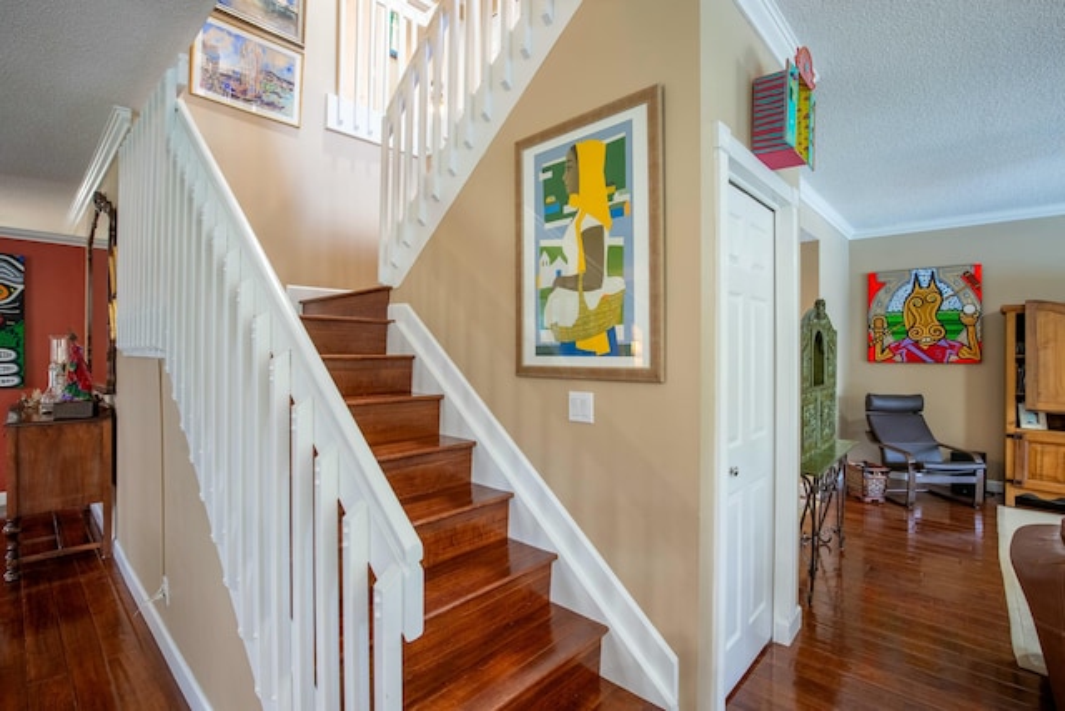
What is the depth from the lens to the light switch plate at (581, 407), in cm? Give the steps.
Edge pixels: (581, 391), (581, 423)
True size parallel to the image plane ≈ 12.6 cm
Size in pixels = 423 − 391 = 32 px
Focal length ≈ 500 px
Depth = focal length × true size / size in pixels = 500 × 12.6 / 32 = 196.9 cm
